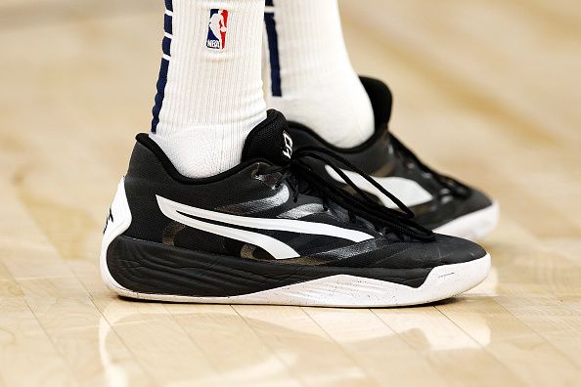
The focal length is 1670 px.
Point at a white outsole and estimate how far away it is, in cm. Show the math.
Position in the image: (315, 288)
Opposite edges: (101, 259), (479, 282)
Size in pixels = √((479 − 101)² + (282 − 259)²) = 379 px
Real size ≈ 32.2 cm
Depth = focal length × real size / size in pixels = 1670 × 32.2 / 379 = 141.9 cm
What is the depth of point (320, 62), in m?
1.565
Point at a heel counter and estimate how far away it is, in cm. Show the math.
Position in the image: (114, 230)
Opposite edges: (105, 282), (124, 178)
Size in pixels = √((124 − 105)² + (282 − 178)²) = 106 px
Real size ≈ 9.0 cm
Depth = focal length × real size / size in pixels = 1670 × 9.0 / 106 = 141.8 cm
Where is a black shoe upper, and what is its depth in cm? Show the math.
Position in the image: (279, 201)
Opposite edges: (126, 181), (484, 251)
Size in pixels = √((484 − 126)² + (251 − 181)²) = 365 px
Real size ≈ 30.8 cm
Depth = focal length × real size / size in pixels = 1670 × 30.8 / 365 = 140.9 cm
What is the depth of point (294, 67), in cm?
155.7
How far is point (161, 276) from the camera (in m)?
1.415
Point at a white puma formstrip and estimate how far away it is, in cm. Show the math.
Position in the image: (254, 223)
Opposite edges: (160, 209), (370, 238)
Size in pixels = √((370 − 160)² + (238 − 209)²) = 212 px
Real size ≈ 17.8 cm
Depth = focal length × real size / size in pixels = 1670 × 17.8 / 212 = 140.2 cm
